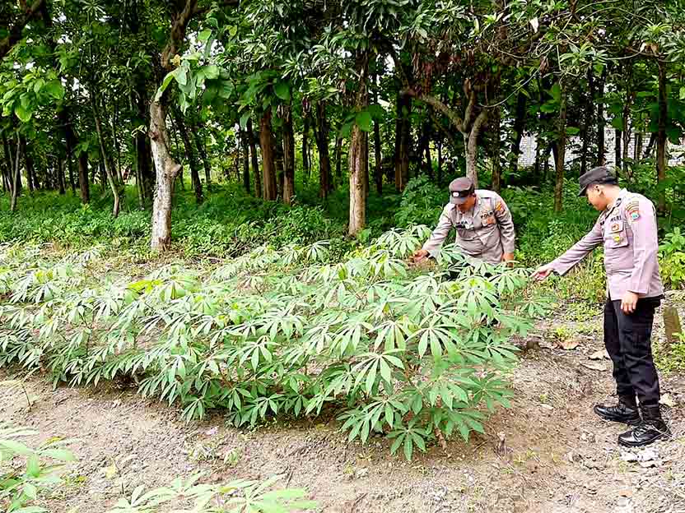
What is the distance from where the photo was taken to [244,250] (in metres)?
7.36

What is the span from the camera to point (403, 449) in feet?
9.36

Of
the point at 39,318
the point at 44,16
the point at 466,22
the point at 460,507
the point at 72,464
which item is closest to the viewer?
the point at 460,507

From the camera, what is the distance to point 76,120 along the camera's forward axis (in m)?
10.5

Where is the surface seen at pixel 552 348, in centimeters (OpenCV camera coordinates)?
(159, 70, 417)

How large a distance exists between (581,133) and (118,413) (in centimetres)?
752

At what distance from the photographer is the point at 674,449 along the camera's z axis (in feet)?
8.91

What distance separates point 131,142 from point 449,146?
19.8 ft

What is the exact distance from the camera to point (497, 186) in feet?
21.9

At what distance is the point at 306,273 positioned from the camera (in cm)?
335

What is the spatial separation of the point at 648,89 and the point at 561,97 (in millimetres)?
1348

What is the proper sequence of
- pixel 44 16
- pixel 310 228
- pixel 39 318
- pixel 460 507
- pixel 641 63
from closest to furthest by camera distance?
pixel 460 507
pixel 39 318
pixel 641 63
pixel 310 228
pixel 44 16

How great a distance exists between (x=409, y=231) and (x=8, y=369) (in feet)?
10.4

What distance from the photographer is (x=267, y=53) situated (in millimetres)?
5357

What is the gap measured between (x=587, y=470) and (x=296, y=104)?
6.07 metres

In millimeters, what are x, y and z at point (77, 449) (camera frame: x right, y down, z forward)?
(-1467, 1070, 3086)

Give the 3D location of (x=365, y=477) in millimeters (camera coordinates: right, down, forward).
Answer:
(108, 1054, 2638)

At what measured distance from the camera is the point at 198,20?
7865mm

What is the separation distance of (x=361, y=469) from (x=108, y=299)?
1715mm

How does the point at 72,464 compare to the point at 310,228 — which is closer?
the point at 72,464

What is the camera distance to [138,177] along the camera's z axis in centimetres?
988

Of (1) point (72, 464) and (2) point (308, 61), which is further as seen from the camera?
(2) point (308, 61)

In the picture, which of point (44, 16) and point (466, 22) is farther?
point (44, 16)
